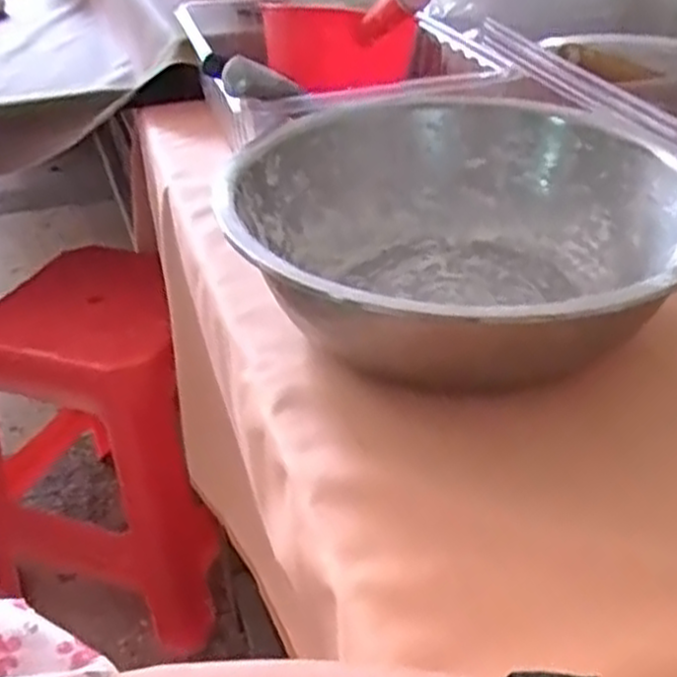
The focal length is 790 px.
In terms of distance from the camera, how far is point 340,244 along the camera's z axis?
65.8 centimetres

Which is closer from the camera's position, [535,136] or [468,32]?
[535,136]

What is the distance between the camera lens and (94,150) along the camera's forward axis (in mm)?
2215

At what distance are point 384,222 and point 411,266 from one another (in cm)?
4.6

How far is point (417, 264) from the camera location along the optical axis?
0.660m

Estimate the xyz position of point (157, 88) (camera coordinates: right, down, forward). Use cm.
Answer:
(-22.9, -31.7, 101.0)

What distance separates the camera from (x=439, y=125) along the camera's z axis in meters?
0.695

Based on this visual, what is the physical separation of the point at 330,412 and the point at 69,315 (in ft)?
2.327

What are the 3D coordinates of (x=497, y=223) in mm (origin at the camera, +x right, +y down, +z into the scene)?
(141, -102, 697)

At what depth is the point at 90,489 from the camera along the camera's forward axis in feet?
4.802

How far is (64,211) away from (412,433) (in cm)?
200.3

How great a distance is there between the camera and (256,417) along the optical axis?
530 millimetres

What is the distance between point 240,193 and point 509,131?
0.243m

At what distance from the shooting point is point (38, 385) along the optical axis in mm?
1048

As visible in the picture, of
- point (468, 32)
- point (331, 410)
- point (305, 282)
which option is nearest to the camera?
point (305, 282)

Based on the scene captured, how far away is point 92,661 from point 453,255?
1.713ft

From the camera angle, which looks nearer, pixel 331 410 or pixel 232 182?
pixel 331 410

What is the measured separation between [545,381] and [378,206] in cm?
23.6

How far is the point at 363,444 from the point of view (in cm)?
47.9

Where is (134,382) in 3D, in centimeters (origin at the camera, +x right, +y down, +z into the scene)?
(-26.1, 5.6, 102.1)

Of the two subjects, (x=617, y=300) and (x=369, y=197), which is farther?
(x=369, y=197)

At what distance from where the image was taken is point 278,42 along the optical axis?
0.856m

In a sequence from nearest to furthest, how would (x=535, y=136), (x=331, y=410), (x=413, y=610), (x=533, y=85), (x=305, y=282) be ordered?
1. (x=413, y=610)
2. (x=305, y=282)
3. (x=331, y=410)
4. (x=535, y=136)
5. (x=533, y=85)
